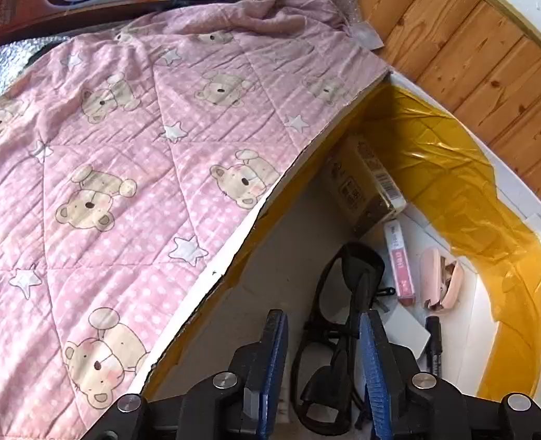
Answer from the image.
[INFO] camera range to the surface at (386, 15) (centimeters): 46.0
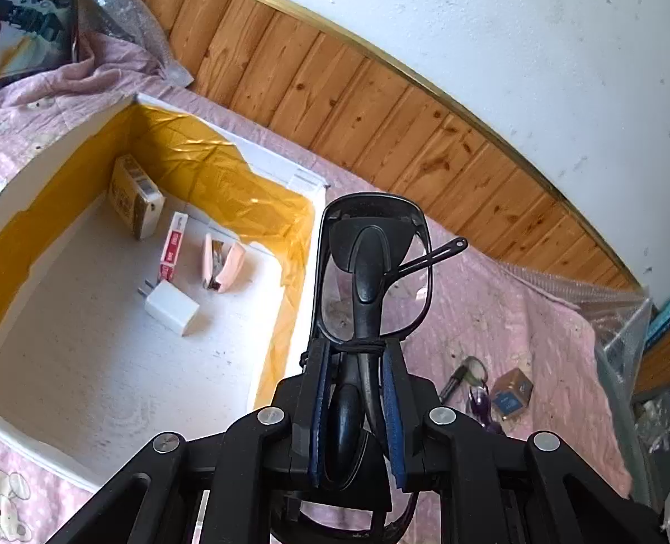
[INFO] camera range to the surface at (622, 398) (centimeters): 70.1
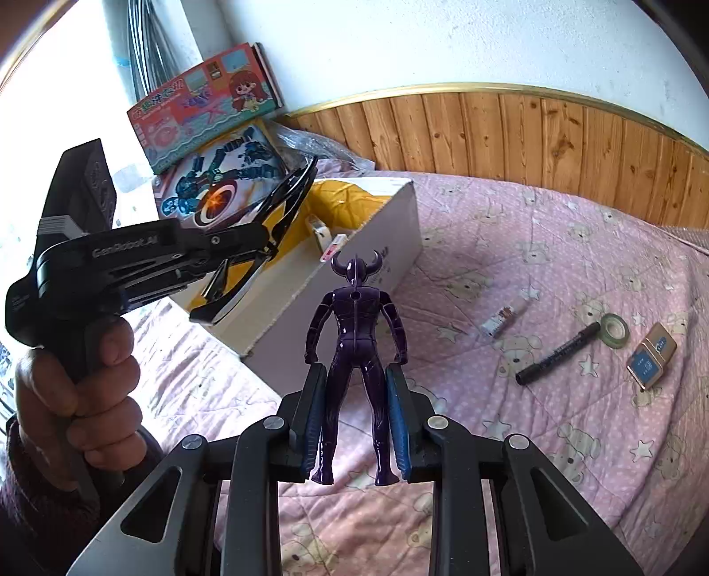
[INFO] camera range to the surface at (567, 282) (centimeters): 29.0
